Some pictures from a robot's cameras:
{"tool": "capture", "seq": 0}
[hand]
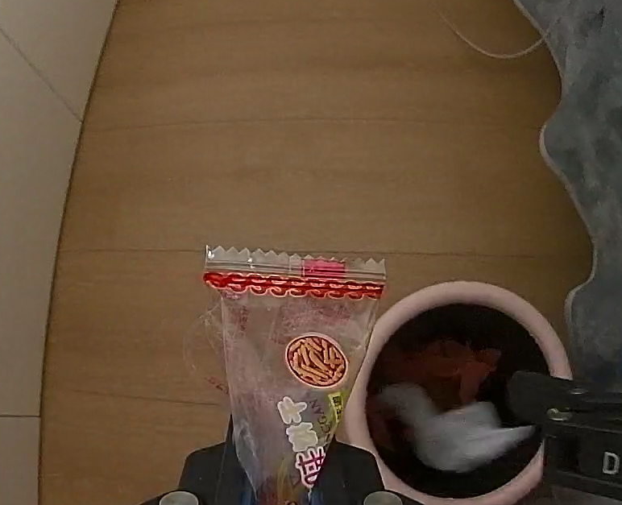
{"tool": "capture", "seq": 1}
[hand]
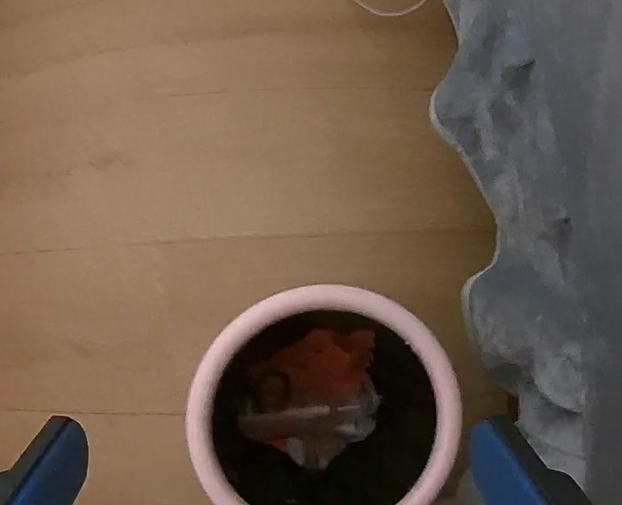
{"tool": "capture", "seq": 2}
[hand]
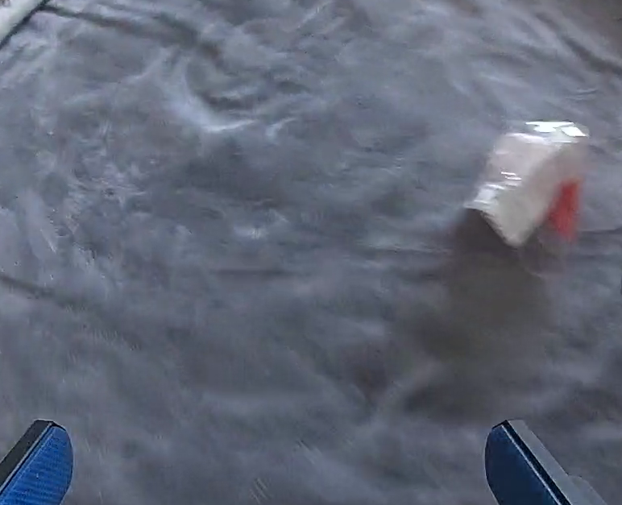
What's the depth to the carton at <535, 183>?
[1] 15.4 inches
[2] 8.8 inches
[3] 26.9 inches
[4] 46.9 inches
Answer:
2
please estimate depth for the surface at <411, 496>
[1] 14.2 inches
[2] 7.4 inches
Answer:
2
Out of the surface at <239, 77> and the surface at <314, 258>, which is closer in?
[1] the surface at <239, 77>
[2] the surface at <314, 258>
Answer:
2
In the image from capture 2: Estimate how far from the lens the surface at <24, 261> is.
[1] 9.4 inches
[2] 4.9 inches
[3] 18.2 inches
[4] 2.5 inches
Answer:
1
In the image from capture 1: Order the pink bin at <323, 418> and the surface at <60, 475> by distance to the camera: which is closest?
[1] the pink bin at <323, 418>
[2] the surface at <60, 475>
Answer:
2
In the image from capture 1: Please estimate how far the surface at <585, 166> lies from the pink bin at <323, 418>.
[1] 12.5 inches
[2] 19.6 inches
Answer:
1
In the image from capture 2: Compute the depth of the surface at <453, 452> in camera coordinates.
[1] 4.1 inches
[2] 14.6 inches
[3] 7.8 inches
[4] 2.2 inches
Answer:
3
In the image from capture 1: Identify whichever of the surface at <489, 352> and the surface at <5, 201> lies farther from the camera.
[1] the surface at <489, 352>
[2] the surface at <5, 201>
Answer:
2
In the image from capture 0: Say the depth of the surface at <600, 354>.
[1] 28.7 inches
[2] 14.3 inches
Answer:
2
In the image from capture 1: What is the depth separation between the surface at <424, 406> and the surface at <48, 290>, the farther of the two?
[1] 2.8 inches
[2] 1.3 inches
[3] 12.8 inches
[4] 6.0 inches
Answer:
4
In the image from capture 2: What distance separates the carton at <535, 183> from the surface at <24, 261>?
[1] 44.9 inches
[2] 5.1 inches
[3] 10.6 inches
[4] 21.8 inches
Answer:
3
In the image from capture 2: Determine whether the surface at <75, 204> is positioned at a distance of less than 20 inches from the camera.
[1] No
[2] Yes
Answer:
2
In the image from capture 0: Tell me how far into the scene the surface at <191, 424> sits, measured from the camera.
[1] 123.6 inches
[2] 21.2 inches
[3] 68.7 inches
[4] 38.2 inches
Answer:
2
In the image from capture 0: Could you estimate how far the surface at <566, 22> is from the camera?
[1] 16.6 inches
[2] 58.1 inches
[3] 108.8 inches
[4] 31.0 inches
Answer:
1
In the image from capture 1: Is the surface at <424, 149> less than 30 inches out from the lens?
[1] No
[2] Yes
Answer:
2
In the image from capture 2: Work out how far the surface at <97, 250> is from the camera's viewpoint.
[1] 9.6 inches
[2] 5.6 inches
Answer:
1
